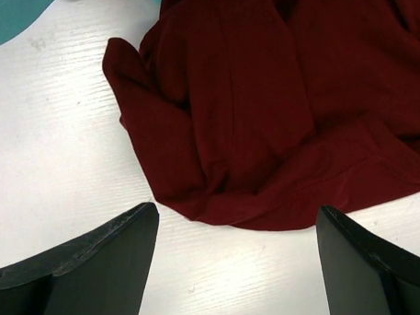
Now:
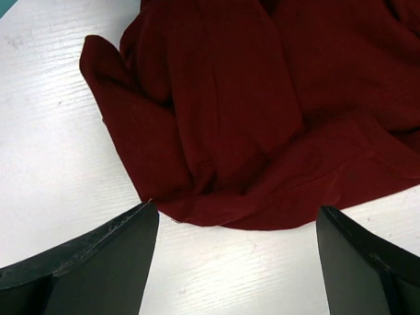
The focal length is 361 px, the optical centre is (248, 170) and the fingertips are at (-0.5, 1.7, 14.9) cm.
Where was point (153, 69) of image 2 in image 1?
[171, 71]
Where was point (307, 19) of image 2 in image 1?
[320, 28]
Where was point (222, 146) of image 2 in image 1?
[236, 147]
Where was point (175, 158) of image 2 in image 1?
[190, 158]
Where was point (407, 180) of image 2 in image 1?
[414, 185]
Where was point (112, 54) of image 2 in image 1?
[133, 56]
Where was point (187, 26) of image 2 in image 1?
[207, 30]
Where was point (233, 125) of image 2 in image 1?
[247, 127]
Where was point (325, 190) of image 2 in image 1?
[335, 192]
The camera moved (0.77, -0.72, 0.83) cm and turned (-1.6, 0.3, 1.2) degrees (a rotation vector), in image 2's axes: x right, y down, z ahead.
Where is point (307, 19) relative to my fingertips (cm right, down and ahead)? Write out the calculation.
In image 1: (320, 28)
Lens distortion: small
Without the rotation = (320, 28) rotated by (1.6, -0.3, -1.2) degrees = (316, 15)
Disparity in x = 316 - 307 = 9 px, too small to triangulate
Depth by eye ≈ 25.8 cm
Right of the camera = (x - centre x) * depth / focal length = (307 - 248) * 25.8 / 361 = 4.2 cm
Down from the camera = (y - centre y) * depth / focal length = (19 - 170) * 25.8 / 361 = -10.8 cm
Offset = (right, down, depth) - fingertips = (4.2, -10.8, 25.8) - (-0.5, 1.7, 14.9) = (4.7, -12.5, 10.9) cm
Would closing now pinch that exact spot? no
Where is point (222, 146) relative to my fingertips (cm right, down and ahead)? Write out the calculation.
In image 1: (236, 147)
Lens distortion: small
Without the rotation = (236, 147) rotated by (1.6, -0.3, -1.2) degrees = (233, 137)
Disparity in x = 233 - 222 = 11 px
Pixels from centre = 233 - 248 = -15 px
Depth = (focal length * move right - pixels from centre * move ahead) / disparity = (361 * 0.77 - (-15) * 0.83) / 11 = (277.97 - (-12.45)) / 11 = 290.42 / 11 = 26.4 cm
Right of the camera = (x - centre x) * depth / focal length = (222 - 248) * 26.4 / 361 = -1.9 cm
Down from the camera = (y - centre y) * depth / focal length = (146 - 170) * 26.4 / 361 = -1.8 cm
Offset = (right, down, depth) - fingertips = (-1.9, -1.8, 26.4) - (-0.5, 1.7, 14.9) = (-1.4, -3.5, 11.5) cm
Would closing now pinch that exact spot? no
